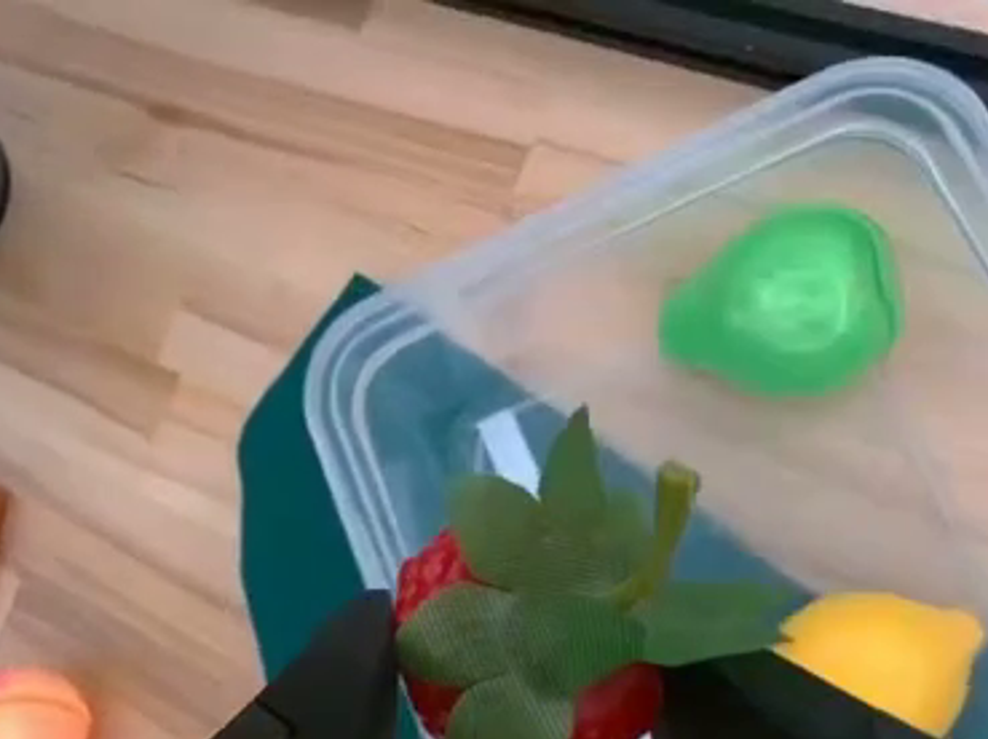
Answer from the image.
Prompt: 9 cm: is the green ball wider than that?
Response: nope

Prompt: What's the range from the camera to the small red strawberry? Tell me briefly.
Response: The camera is 8.7 cm from the small red strawberry.

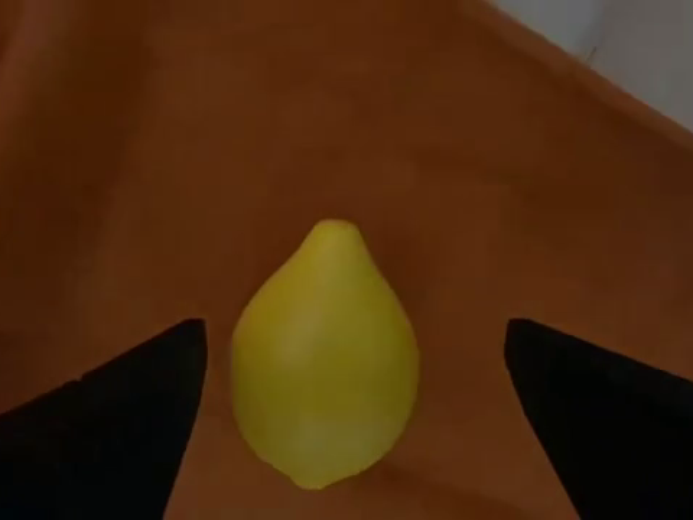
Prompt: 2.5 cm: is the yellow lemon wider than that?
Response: yep

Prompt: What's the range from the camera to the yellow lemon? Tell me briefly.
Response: The camera is 10.5 cm from the yellow lemon.

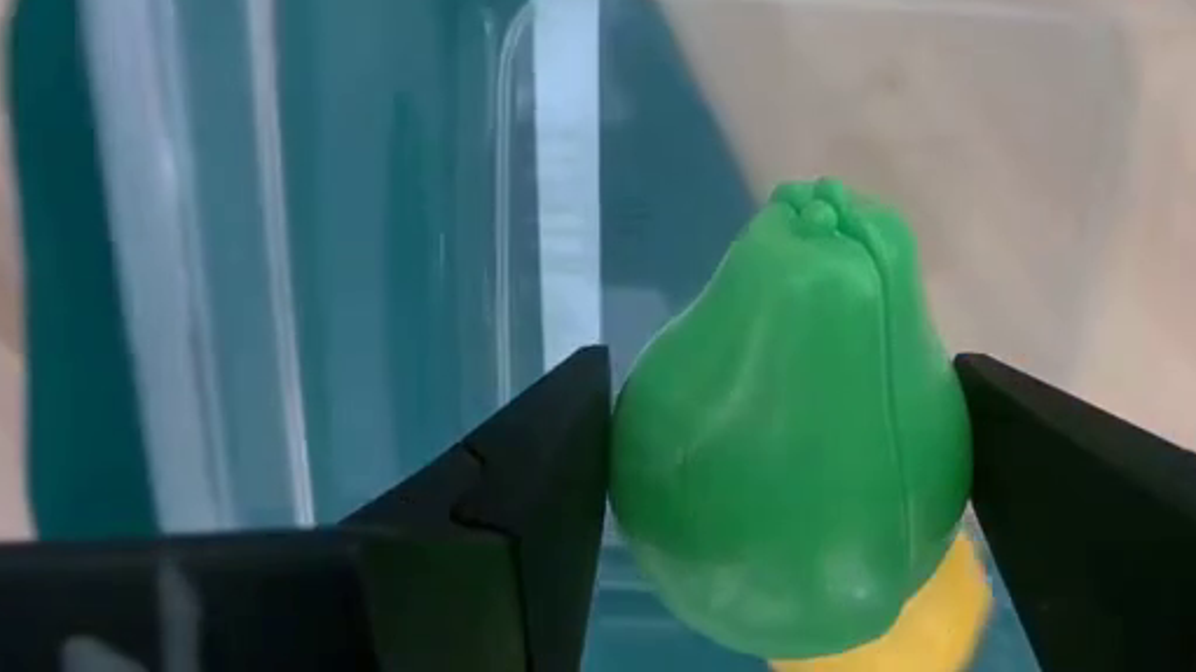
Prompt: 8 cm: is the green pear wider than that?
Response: nope

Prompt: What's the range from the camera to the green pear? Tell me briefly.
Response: The camera is 8.2 cm from the green pear.

